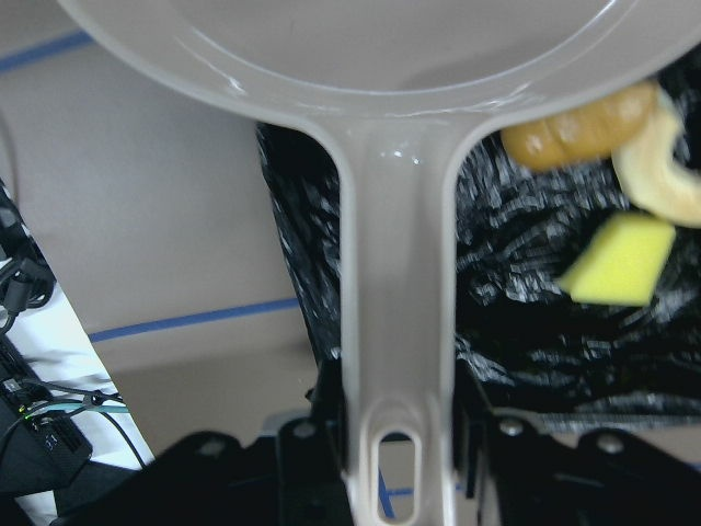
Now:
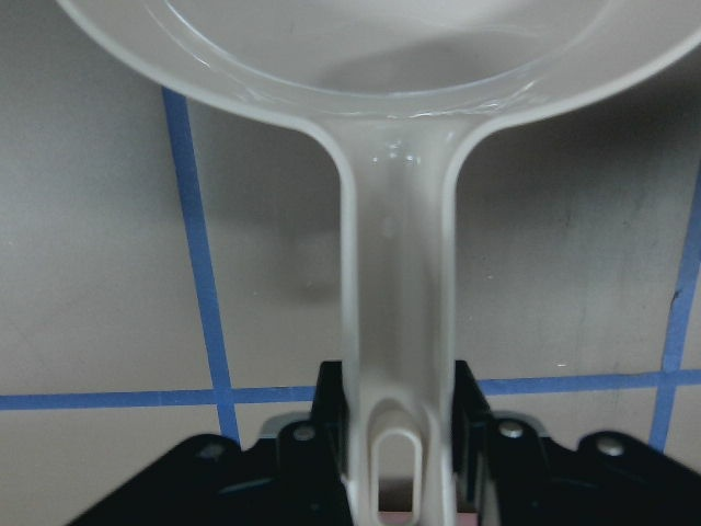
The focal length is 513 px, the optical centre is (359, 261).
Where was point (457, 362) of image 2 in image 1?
on the gripper
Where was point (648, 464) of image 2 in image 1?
on the gripper
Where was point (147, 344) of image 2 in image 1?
out of view
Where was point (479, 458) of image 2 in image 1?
on the gripper
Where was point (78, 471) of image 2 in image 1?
[115, 69]
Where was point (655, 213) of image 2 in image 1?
out of view
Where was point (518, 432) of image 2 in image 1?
on the gripper
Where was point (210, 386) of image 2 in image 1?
out of view
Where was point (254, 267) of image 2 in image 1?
out of view
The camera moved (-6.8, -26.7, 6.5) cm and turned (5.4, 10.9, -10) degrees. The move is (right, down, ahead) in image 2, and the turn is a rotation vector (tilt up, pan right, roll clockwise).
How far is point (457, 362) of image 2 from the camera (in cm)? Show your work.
Match in image 1: it moves with the camera, so can't triangulate
Depth: about 15.4 cm
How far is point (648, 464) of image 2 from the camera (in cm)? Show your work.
Match in image 1: it moves with the camera, so can't triangulate
Depth: about 9.7 cm
